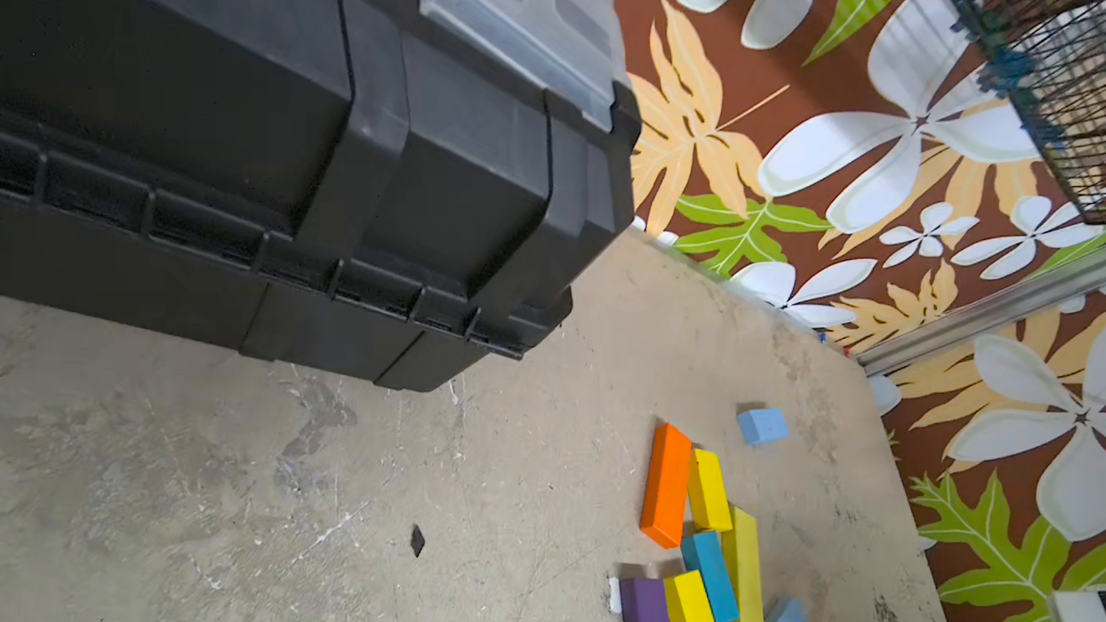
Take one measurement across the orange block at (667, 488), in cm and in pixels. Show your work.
True size: about 9.1 cm
Edge pixels: (659, 544), (676, 428)
Size in pixels = sqrt((676 - 659)^2 + (544 - 428)^2) = 117 px
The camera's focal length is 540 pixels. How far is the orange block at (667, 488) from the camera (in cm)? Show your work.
Distance from the camera = focal length * true size / size in pixels = 540 * 9.1 / 117 = 42.0 cm
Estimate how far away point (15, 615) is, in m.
0.192
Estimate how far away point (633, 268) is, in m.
0.519
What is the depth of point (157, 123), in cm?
14.9
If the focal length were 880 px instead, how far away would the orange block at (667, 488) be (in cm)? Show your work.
Distance from the camera = focal length * true size / size in pixels = 880 * 9.1 / 117 = 68.4 cm
